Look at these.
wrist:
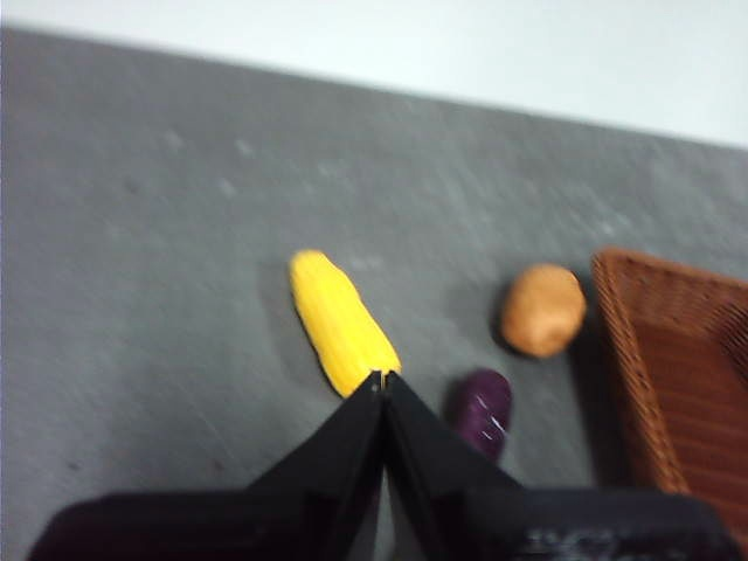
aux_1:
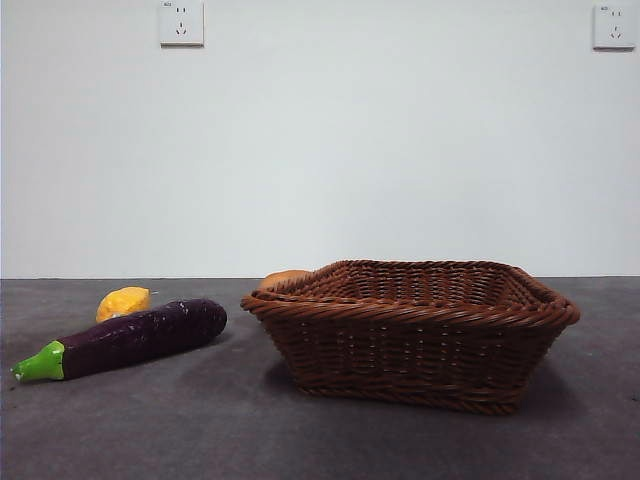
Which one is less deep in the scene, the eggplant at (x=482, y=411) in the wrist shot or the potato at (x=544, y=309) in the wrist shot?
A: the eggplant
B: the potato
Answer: A
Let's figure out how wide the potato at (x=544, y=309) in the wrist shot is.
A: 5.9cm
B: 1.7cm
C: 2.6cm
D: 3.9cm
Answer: A
